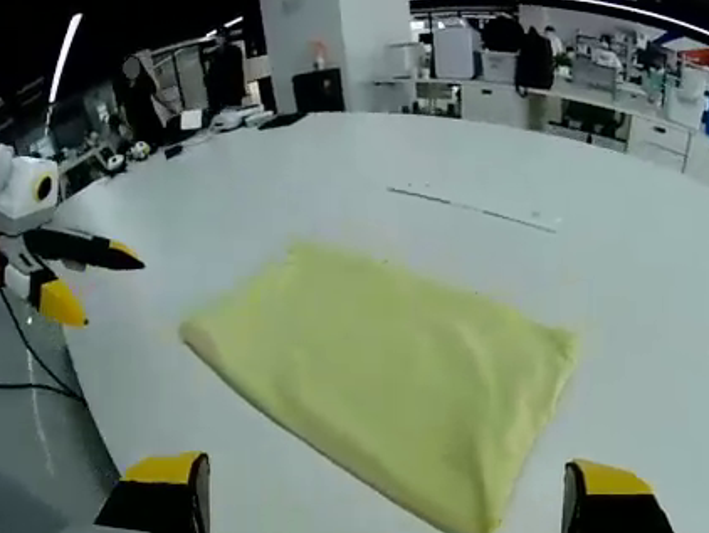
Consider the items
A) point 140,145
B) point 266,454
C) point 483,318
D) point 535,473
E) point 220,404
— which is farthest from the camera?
point 140,145

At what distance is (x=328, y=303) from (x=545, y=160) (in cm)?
63.2

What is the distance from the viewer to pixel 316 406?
0.282 meters

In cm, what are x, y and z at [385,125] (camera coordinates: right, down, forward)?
(9.4, -46.0, 108.9)

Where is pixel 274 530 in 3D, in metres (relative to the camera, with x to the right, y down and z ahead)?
(-0.060, 0.181, 0.194)

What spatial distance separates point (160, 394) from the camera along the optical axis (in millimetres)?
308

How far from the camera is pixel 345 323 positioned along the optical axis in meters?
0.356

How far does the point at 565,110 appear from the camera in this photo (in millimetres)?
2555

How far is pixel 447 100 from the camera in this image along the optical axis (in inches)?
104.75

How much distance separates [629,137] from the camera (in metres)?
1.584

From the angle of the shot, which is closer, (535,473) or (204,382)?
(535,473)

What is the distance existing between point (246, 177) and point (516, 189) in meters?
0.606

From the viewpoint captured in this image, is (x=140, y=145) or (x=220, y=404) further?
(x=140, y=145)

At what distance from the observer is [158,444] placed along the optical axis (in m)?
0.259

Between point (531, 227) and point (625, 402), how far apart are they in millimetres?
305

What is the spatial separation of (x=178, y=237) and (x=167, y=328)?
0.861 ft

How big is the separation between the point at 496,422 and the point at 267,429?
0.185 metres

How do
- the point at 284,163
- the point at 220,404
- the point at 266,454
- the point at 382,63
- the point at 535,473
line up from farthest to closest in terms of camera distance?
the point at 382,63 > the point at 284,163 > the point at 220,404 > the point at 266,454 > the point at 535,473

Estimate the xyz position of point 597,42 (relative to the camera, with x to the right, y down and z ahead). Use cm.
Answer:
(382.5, -381.5, 395.3)

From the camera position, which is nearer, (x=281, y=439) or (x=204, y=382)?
(x=281, y=439)

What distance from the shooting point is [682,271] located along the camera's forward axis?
0.344 meters

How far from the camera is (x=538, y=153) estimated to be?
0.748 m

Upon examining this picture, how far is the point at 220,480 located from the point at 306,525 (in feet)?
0.265
